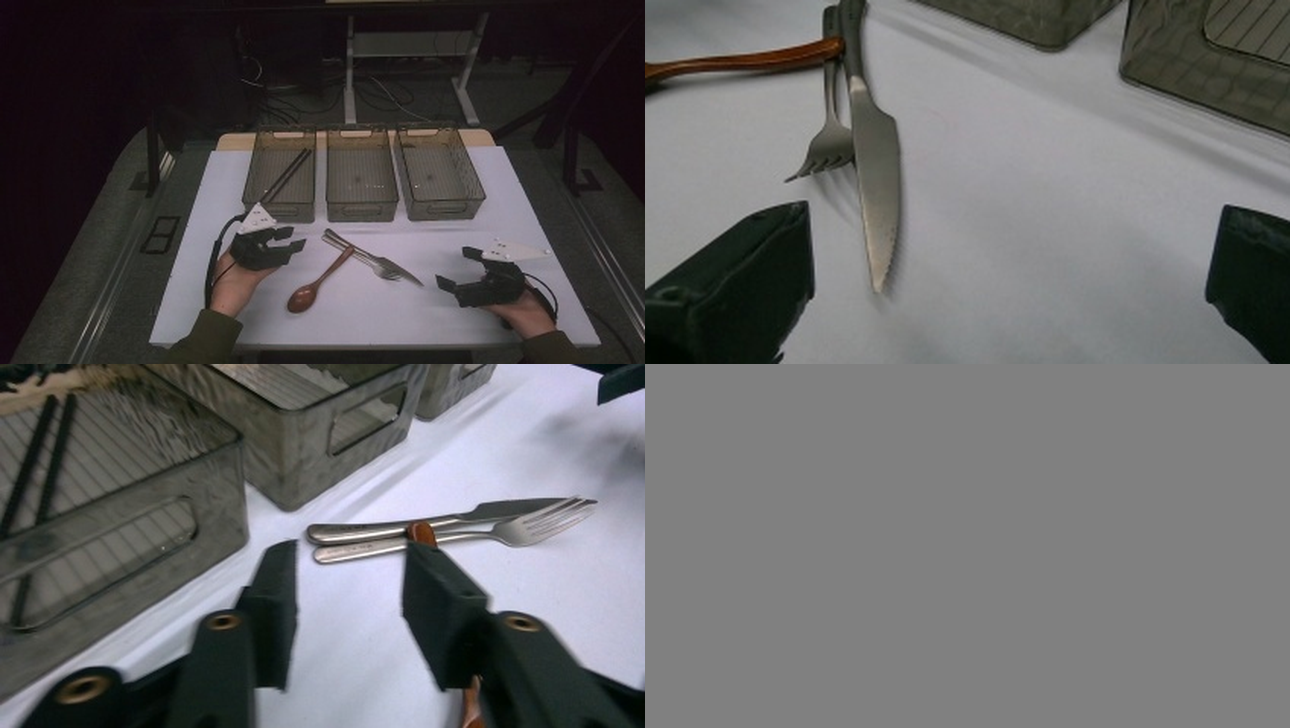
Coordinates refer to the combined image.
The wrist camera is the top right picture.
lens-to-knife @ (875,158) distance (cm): 18.9
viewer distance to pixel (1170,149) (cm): 17.8
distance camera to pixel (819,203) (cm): 18.0
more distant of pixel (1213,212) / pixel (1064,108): pixel (1064,108)
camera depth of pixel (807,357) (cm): 13.6
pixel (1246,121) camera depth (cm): 18.2
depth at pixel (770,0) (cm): 31.7
